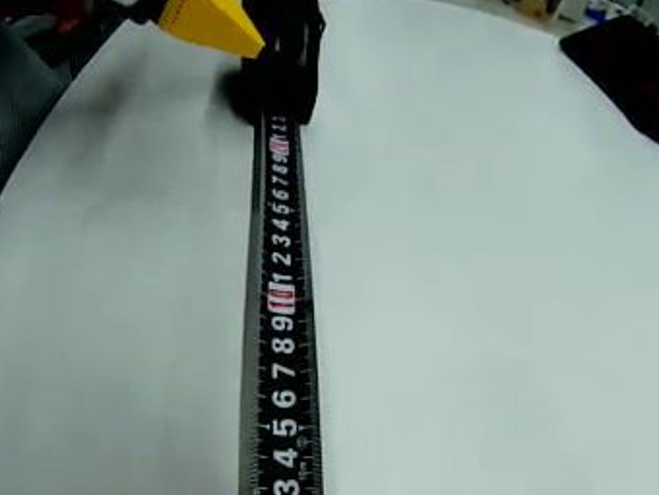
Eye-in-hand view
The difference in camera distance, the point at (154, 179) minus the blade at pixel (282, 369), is three inches.
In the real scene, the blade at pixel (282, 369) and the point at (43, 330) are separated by four inches, point to point.
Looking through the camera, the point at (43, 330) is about six inches away.
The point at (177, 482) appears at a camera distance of five inches.
